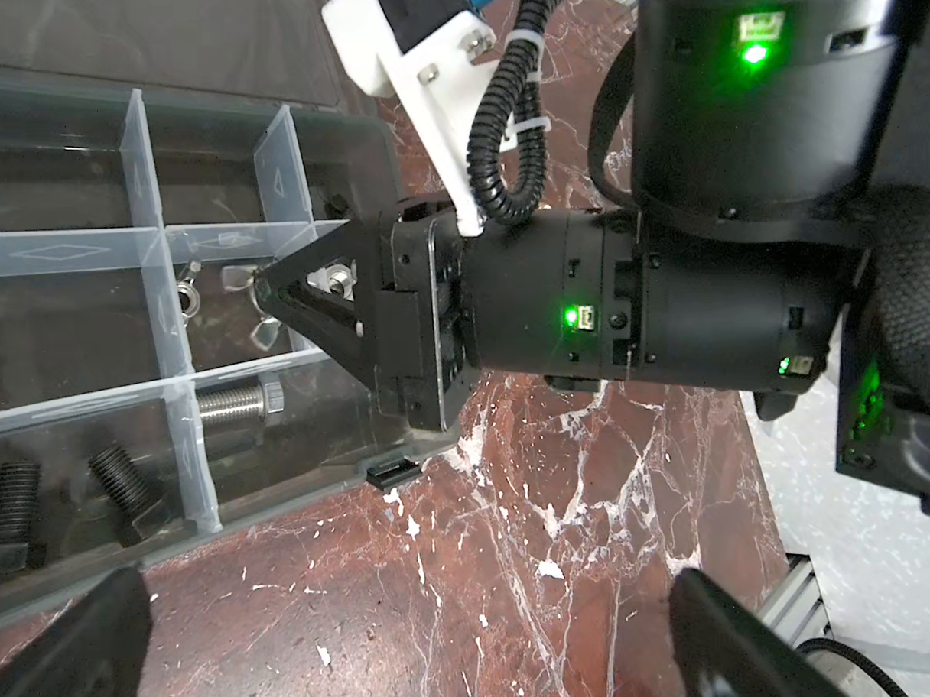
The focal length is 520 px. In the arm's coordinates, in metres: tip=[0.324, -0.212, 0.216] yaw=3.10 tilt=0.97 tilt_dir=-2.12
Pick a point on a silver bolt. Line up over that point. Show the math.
Silver bolt: at (239, 399)
Where the gripper would land: (191, 549)
Error right in the image: about 0.021 m
Error up in the image: about 0.064 m
Image right, in the arm's axes = (cos(yaw), sin(yaw)) = (cos(3.10), sin(3.10)) = (-0.999, 0.042)
Image up, in the arm's axes = (-sin(yaw), cos(yaw)) = (-0.042, -0.999)
Move = error right * image right + error up * image up = 0.021 * (-0.999, 0.042) + 0.064 * (-0.042, -0.999) = (-0.024, -0.063) m
Target = tip + move = (0.324, -0.212) + (-0.024, -0.063) = (0.300, -0.275) m
Length of the move = sqrt((-0.024)^2 + (-0.063)^2) = 0.067 m
Lined up to begin with (within 0.02 m)? 0.067 >= 0.02, so no
